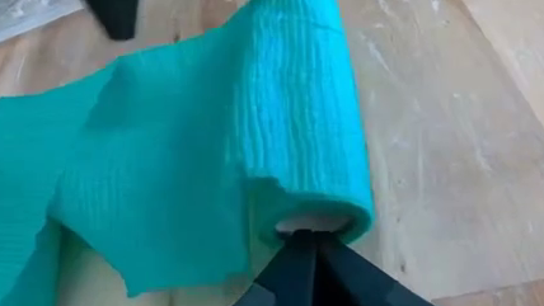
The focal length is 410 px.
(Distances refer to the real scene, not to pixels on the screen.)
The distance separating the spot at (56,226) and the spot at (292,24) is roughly 0.10 meters.
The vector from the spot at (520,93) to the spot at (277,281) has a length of 0.10 meters.
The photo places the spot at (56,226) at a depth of 0.13 meters.
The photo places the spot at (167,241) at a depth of 0.12 meters.
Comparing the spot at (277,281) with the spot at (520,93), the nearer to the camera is the spot at (277,281).
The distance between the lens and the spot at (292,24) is 0.12 meters.
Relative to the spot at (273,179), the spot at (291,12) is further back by 0.03 meters.
